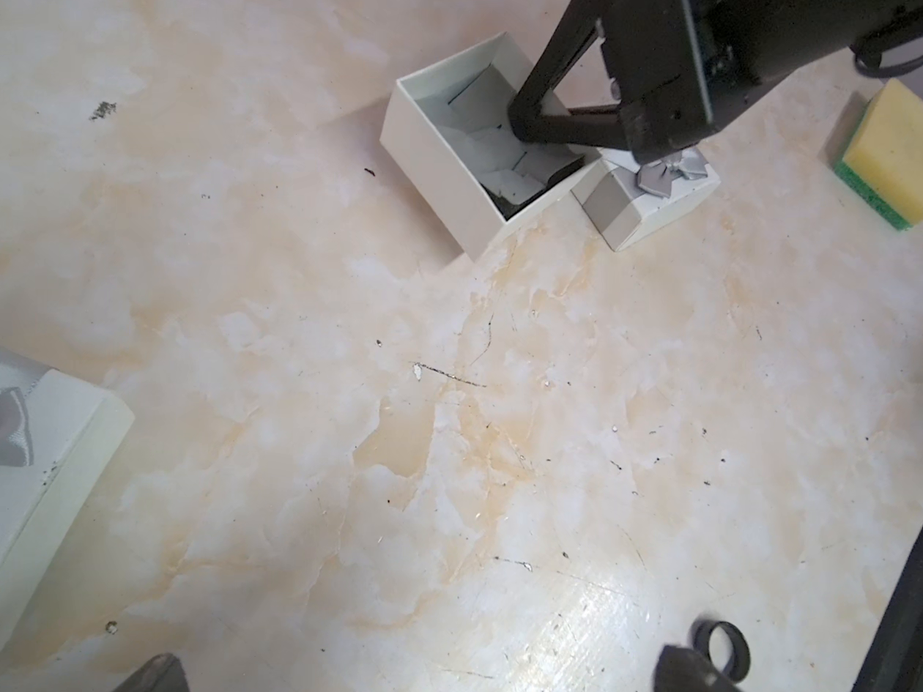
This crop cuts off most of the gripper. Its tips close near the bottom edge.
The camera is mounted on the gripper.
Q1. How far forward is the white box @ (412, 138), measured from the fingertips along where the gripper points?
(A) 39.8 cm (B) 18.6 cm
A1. B

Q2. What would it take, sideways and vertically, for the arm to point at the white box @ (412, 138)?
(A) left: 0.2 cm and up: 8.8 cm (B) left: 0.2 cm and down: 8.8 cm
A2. A

